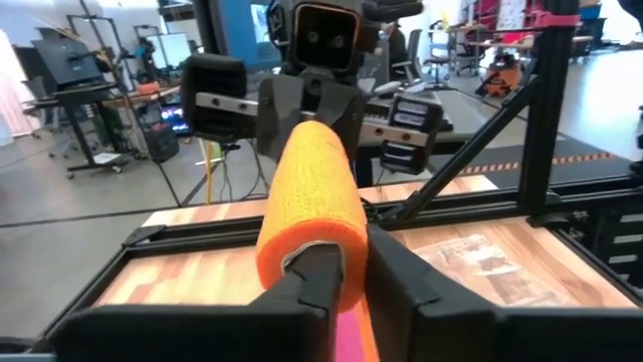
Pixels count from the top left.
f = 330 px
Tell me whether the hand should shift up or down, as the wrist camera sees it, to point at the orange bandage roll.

Up

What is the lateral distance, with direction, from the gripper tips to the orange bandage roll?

Left by 1.3 centimetres

